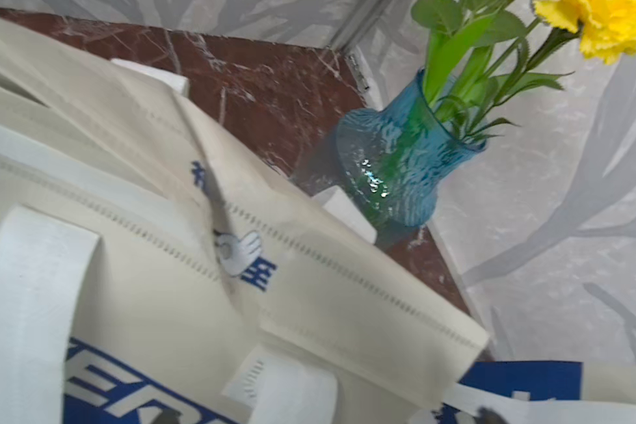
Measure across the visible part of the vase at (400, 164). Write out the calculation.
Real size: about 10.9 cm
Edges: (344, 115), (436, 196)
Size in pixels = sqrt((436 - 344)^2 + (196 - 115)^2) = 123 px
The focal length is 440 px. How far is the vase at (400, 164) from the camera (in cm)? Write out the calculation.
Depth = focal length * real size / size in pixels = 440 * 10.9 / 123 = 39.0 cm
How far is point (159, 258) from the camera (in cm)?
13.6
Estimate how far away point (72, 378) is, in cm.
14.5
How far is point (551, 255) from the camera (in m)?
0.516
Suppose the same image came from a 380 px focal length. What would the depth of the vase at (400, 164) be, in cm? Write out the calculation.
Depth = focal length * real size / size in pixels = 380 * 10.9 / 123 = 33.7 cm
